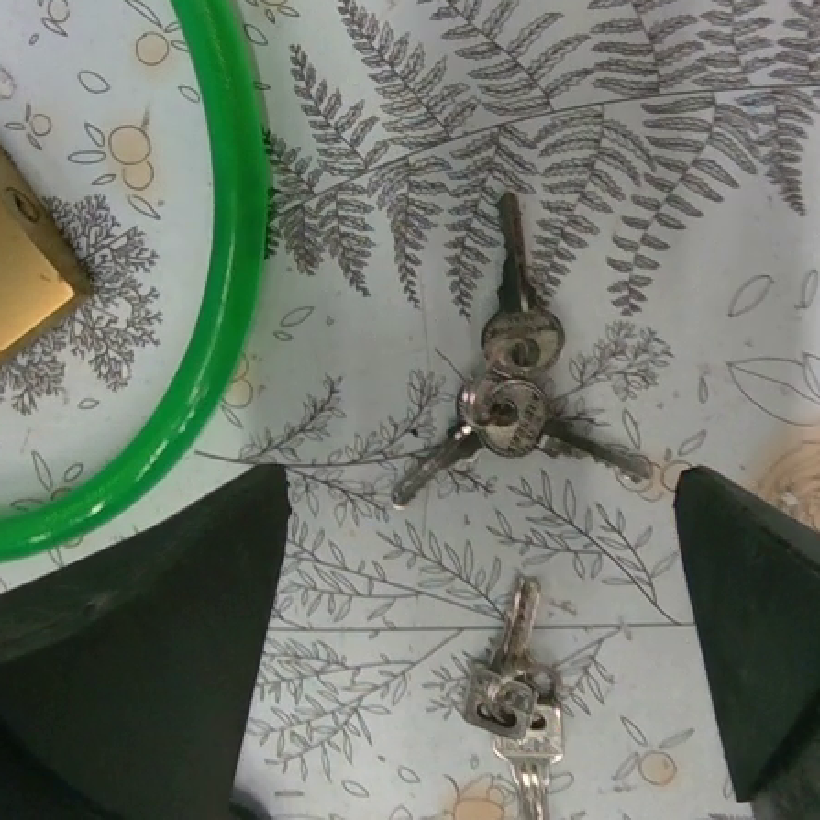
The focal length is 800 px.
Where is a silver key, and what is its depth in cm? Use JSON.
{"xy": [459, 448], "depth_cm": 19.5}
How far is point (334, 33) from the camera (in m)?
0.188
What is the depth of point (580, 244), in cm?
18.7
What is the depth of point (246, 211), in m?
0.187
